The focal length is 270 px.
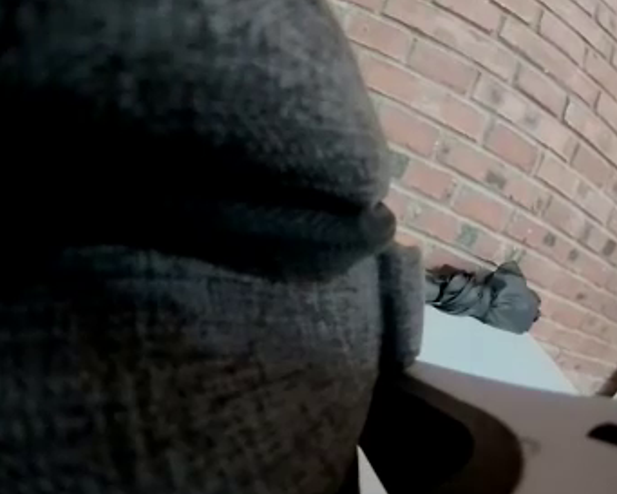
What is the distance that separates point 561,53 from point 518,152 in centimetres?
20.9

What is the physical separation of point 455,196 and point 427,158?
0.265ft

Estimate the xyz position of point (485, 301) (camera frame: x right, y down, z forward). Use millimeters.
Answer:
(277, 92, 379)

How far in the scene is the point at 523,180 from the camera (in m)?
0.380

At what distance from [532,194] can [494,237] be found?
107 millimetres

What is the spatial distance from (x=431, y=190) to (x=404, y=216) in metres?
0.062

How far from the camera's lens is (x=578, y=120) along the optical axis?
12.68 inches

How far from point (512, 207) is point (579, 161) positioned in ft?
0.566

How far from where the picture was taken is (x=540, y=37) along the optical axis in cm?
28.2

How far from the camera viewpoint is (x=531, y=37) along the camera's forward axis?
286mm

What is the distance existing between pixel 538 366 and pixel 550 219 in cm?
26.9

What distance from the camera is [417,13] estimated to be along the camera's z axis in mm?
308

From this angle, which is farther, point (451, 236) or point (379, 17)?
point (451, 236)

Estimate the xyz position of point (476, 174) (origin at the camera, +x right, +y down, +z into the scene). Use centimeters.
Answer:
(27.7, -11.6, 38.9)

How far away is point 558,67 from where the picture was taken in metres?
0.296

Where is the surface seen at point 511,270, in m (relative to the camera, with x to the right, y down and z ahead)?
(0.331, 0.046, 0.382)

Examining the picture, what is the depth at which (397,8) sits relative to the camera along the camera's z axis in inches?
12.18

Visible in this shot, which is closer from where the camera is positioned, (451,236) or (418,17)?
(418,17)

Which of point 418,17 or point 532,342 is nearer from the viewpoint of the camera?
point 418,17

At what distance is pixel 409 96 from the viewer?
36.0 centimetres

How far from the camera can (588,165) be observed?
347 mm
